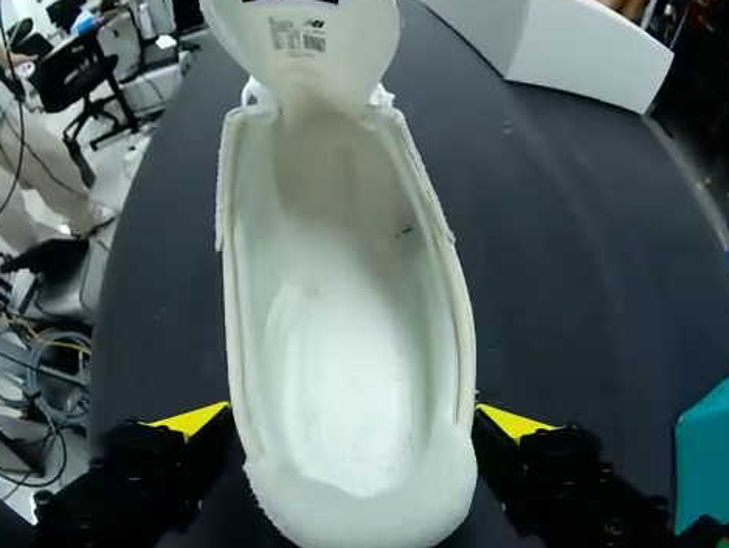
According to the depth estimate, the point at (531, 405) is 15.9 cm from the camera.
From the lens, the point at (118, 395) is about 15.0 cm away.
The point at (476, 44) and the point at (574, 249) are 34.8 cm apart.
